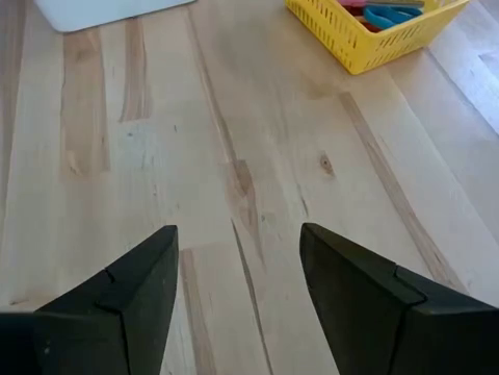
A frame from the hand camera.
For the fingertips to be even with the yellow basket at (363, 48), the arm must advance 21.2 centimetres.
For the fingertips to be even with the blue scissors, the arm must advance 26.7 centimetres.
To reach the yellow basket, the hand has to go right.
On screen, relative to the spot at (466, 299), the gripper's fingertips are higher.
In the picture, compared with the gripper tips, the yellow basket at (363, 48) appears higher.
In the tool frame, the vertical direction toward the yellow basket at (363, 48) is up.
